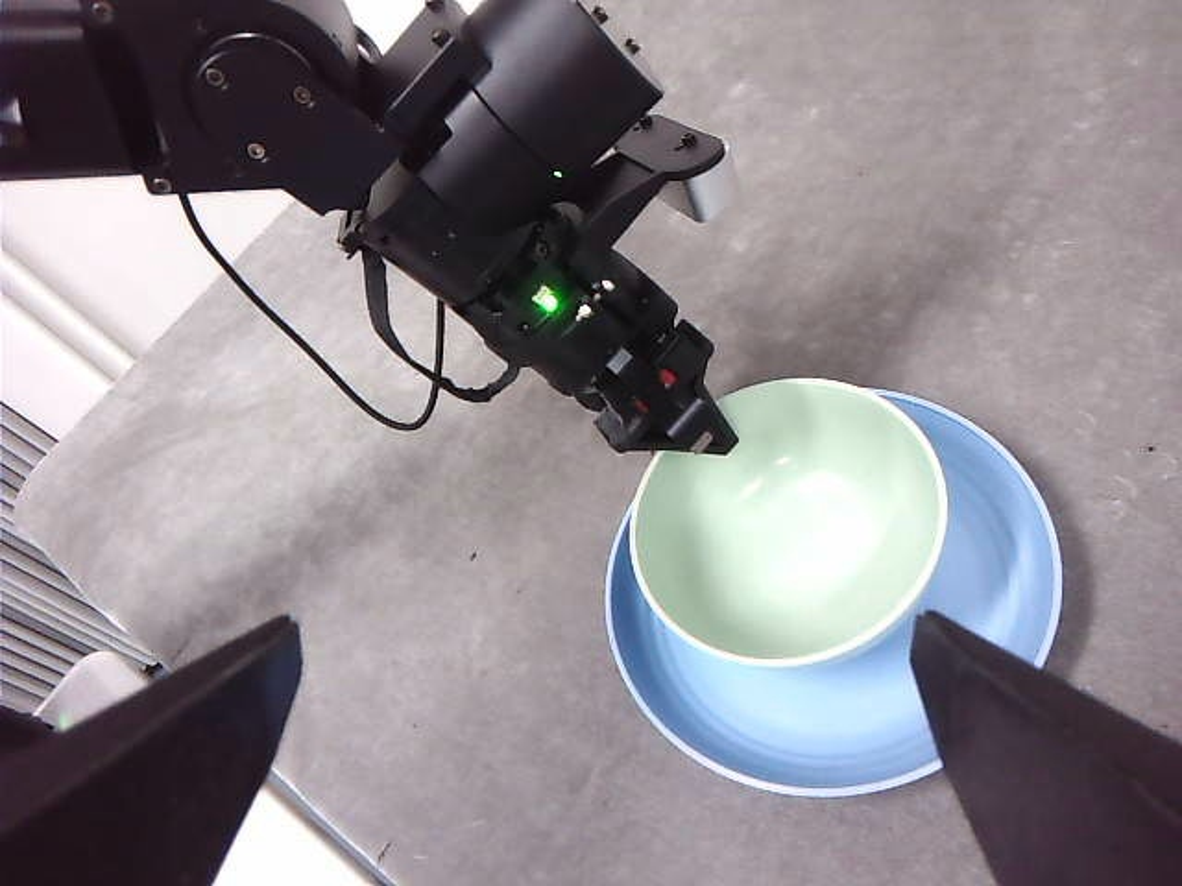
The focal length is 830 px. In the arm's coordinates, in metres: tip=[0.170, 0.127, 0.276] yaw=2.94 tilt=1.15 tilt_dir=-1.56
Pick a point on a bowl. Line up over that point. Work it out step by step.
Bowl: at (793, 526)
Spot straight below the gripper: below the picture
Offset right in the picture ≈ -0.009 m
Offset up in the picture ≈ 0.179 m
Picture right, in the arm's axes = (cos(yaw), sin(yaw)) = (cos(2.94), sin(2.94)) = (-0.980, 0.200)
Picture up, in the arm's axes = (-sin(yaw), cos(yaw)) = (-0.200, -0.980)
Move = offset right × picture right + offset up × picture up = -0.009 × (-0.980, 0.200) + 0.179 × (-0.200, -0.980) = (-0.027, -0.177) m
New position = tip + move = (0.170, 0.127) + (-0.027, -0.177) = (0.143, -0.050) m
Distance to move = √((-0.027)² + (-0.177)²) = 0.179 m
Lined up to begin with (within 0.02 m)? 0.179 ≥ 0.02, so no
